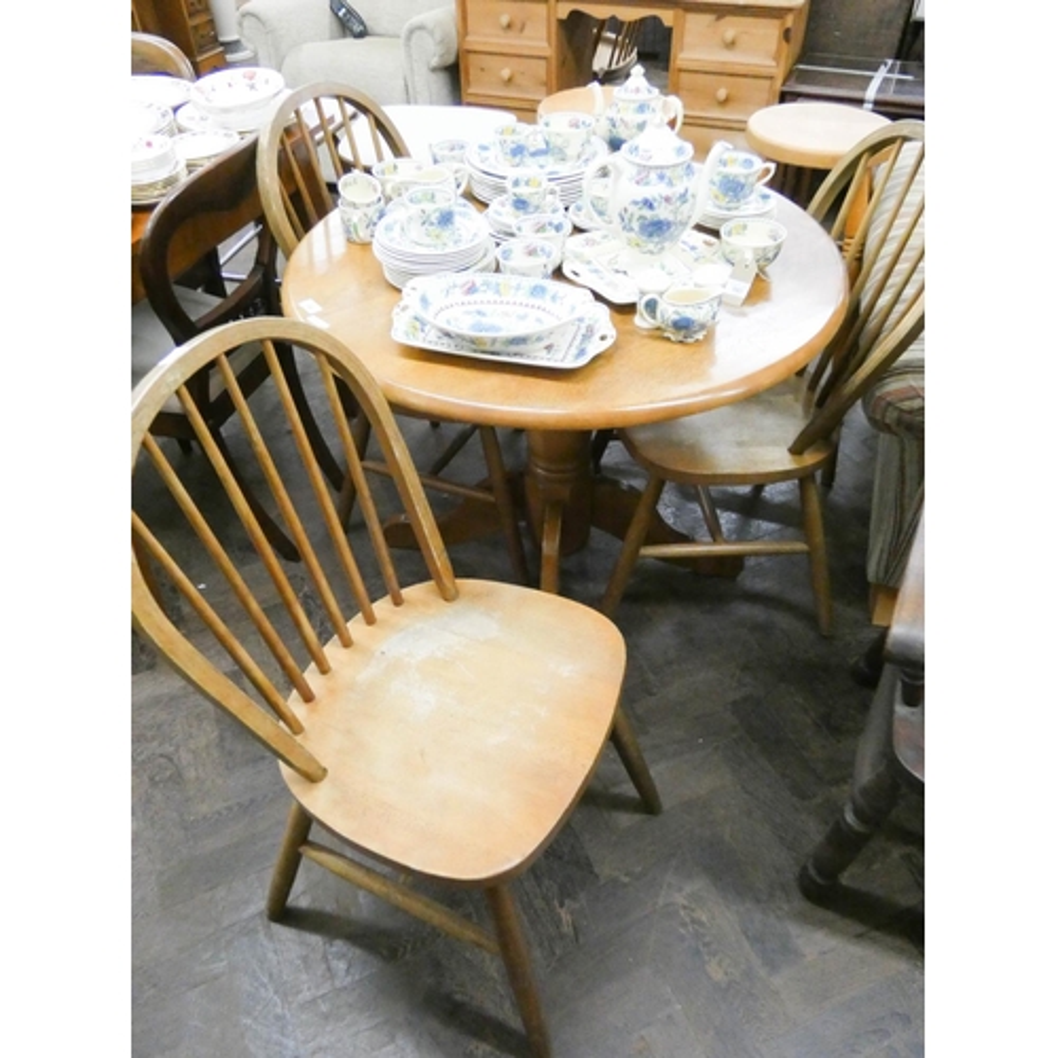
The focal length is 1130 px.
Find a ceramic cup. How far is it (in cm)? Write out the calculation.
Position in the image: (680, 312)
Opposite edges: (635, 318), (718, 305)
Span in pixels = √((718 − 635)² + (318 − 305)²) = 84 px
True span ≈ 12.7 cm
Distance from the camera = focal length × true span / span in pixels = 1130 × 12.7 / 84 = 170.8 cm
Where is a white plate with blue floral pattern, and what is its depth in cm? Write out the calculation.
Position in the image: (540, 356)
Opposite edges: (392, 335), (612, 343)
Span in pixels = √((612 − 392)² + (343 − 335)²) = 220 px
True span ≈ 33.5 cm
Distance from the camera = focal length × true span / span in pixels = 1130 × 33.5 / 220 = 172.1 cm
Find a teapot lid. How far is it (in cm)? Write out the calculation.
Position in the image: (657, 147)
Opposite edges: (621, 149), (692, 144)
Span in pixels = √((692 − 621)² + (149 − 144)²) = 71 px
True span ≈ 11.4 cm
Distance from the camera = focal length × true span / span in pixels = 1130 × 11.4 / 71 = 181.4 cm
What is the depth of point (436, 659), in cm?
165.2
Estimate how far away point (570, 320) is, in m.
1.676
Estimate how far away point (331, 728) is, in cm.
157.1
